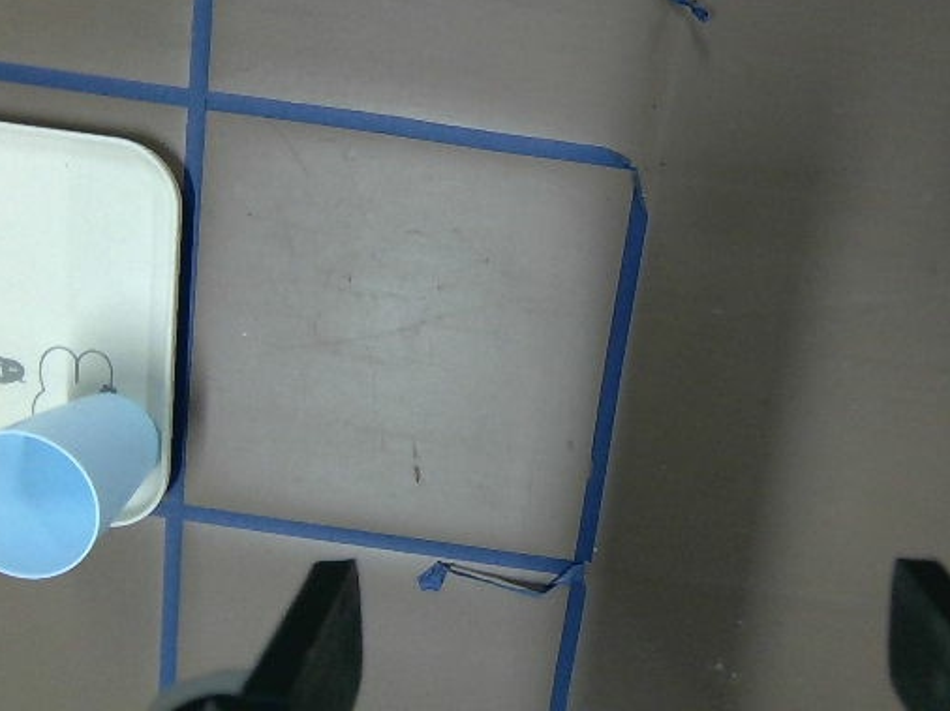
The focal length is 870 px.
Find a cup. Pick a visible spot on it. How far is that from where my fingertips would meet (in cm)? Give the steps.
Where the fingertips would meet: pixel (633, 576), depth ≈ 16.0 cm
Cup: pixel (45, 481), depth ≈ 47.5 cm
Forward = object depth - fingertip depth = 47.5 - 16.0 = 31.5 cm
Right of the fingertips ≈ -29.7 cm
Down from the fingertips ≈ 6.1 cm
Straight-line distance = sqrt(forward^2 + right^2 + down^2) = sqrt(31.5^2 + (-29.7)^2 + 6.1^2) = 43.7 cm
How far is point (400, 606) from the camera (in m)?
0.518
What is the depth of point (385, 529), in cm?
50.8
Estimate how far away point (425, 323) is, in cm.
48.3
